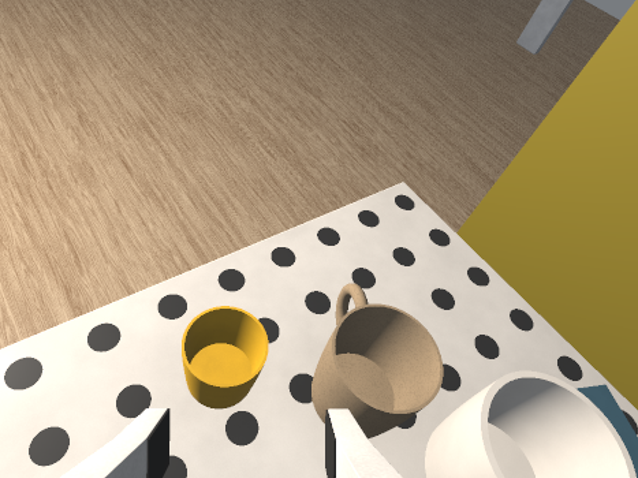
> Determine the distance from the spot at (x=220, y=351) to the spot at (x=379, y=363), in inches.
roughly 5 inches
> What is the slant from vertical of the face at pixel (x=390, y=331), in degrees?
roughly 1 deg
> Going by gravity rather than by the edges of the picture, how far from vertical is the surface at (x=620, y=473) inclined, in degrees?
roughly 1 deg
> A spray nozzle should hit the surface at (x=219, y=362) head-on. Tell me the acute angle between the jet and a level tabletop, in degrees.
roughly 90 deg
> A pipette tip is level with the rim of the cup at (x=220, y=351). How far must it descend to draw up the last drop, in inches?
roughly 2 inches
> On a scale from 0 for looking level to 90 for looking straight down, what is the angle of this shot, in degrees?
roughly 49 deg
